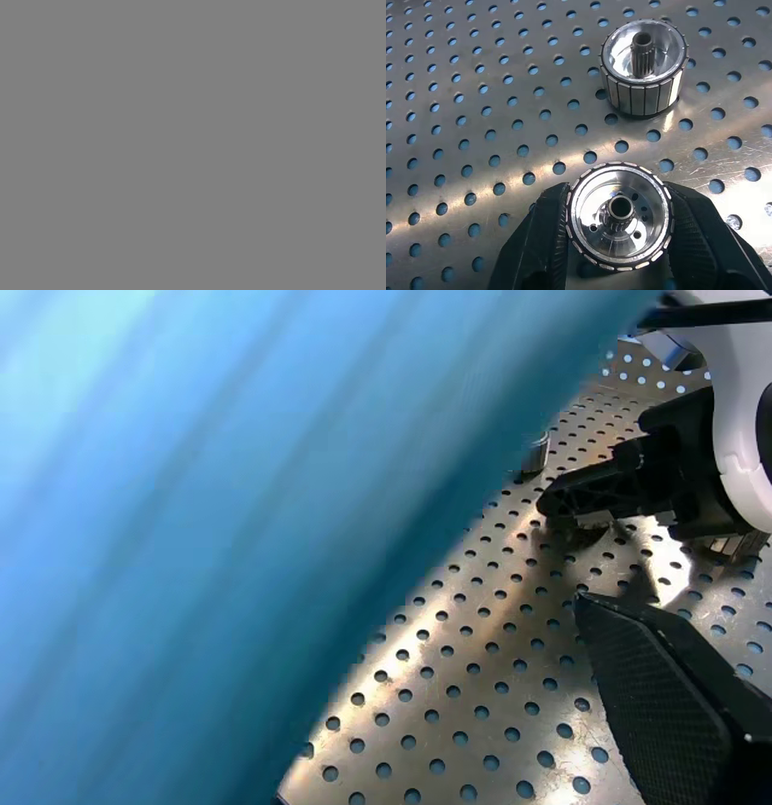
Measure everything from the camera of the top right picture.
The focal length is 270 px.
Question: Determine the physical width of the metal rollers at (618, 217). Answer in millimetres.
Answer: My estimate is 34 millimetres.

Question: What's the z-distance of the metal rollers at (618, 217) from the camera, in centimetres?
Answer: Looks like 8.3 centimetres.

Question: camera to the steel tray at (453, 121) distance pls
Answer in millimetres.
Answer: It's 150 millimetres away.

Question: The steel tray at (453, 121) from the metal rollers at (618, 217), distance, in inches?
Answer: I get 4.5 inches.

